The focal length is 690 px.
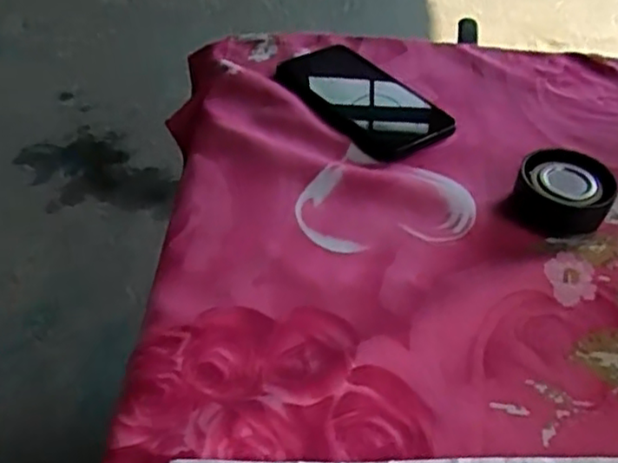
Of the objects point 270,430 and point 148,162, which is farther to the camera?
point 148,162

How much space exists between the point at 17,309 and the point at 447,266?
90.6 centimetres

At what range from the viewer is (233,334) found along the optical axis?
1.380ft

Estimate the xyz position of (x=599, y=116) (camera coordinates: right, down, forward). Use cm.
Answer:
(24.8, -9.8, 58.6)

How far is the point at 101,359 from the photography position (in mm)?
1061

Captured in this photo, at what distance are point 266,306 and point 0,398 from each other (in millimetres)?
762

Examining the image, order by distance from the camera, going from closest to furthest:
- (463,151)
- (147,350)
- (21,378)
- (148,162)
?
1. (147,350)
2. (463,151)
3. (21,378)
4. (148,162)

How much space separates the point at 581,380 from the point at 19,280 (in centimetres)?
102.9

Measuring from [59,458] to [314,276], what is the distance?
66.2 centimetres

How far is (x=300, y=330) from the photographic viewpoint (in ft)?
1.383

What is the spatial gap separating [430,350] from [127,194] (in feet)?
3.324

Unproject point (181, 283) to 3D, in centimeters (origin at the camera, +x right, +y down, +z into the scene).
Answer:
(-8.3, 3.4, 45.2)

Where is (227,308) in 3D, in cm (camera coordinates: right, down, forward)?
(-5.1, 4.9, 43.7)

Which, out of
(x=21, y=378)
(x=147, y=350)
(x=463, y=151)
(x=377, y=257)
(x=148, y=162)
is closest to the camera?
(x=147, y=350)

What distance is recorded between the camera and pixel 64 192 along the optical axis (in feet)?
4.255

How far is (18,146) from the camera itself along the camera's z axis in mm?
1393

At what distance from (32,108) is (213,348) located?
117.0cm

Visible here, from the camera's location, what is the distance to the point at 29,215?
1.263 metres

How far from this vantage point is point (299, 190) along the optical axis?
19.93 inches

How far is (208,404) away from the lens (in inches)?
15.22

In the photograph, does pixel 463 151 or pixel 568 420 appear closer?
pixel 568 420

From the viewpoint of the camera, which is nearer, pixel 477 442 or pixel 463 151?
pixel 477 442

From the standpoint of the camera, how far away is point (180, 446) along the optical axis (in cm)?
36.1
